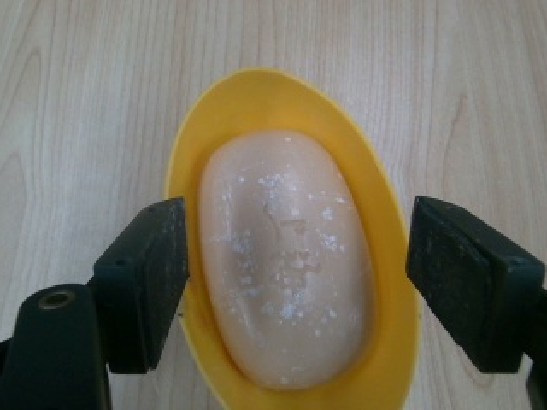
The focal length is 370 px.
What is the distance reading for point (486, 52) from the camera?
0.202m

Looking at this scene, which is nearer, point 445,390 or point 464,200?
point 445,390

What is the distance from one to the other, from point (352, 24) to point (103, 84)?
5.47 inches

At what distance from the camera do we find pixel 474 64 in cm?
20.0

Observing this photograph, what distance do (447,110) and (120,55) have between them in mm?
175

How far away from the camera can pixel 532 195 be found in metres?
0.182

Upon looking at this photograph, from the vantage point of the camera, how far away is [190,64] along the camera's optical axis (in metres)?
0.197

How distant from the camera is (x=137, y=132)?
0.187 m

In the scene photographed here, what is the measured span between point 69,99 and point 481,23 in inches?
8.95

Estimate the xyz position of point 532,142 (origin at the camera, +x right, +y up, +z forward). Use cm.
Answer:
(13.2, 3.2, 18.9)

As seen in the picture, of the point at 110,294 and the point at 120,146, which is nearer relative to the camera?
the point at 110,294

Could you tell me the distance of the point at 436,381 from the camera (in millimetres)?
161

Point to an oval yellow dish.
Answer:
(250, 94)

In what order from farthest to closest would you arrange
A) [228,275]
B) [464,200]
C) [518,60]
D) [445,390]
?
[518,60], [464,200], [445,390], [228,275]

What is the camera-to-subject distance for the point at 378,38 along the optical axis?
0.203 metres

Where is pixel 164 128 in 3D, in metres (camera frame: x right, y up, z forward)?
(-0.055, 0.039, 0.188)

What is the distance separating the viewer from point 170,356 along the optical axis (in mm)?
161

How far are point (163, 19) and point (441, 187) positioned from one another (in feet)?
0.568
